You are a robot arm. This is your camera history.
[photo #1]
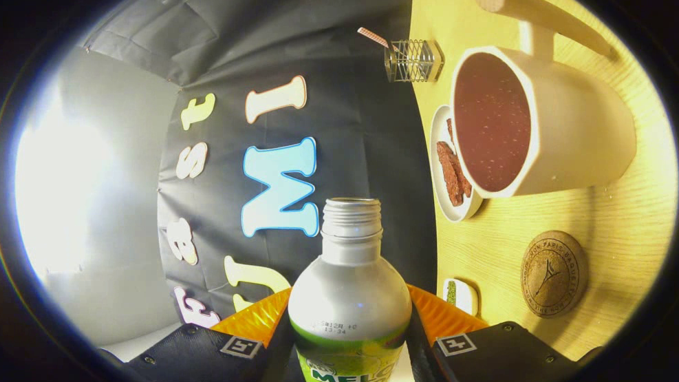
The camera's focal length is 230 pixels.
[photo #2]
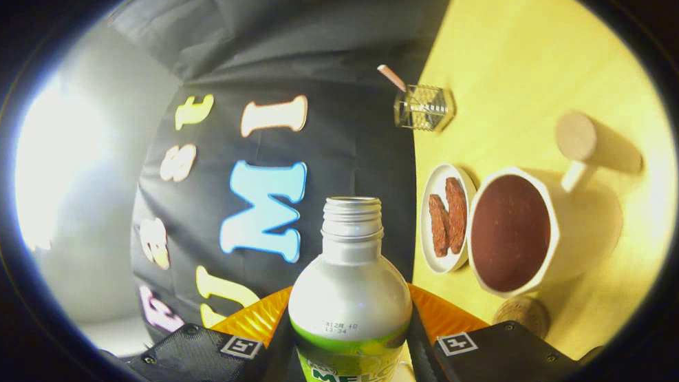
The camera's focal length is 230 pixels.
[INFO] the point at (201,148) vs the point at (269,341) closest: the point at (269,341)
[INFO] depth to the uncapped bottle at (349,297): 86 mm
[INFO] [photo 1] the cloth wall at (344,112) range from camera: 679 mm
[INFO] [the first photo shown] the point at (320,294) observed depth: 90 mm
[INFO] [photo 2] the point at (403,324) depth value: 87 mm
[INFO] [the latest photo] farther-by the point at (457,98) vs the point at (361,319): 255 mm
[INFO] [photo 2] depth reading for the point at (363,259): 97 mm
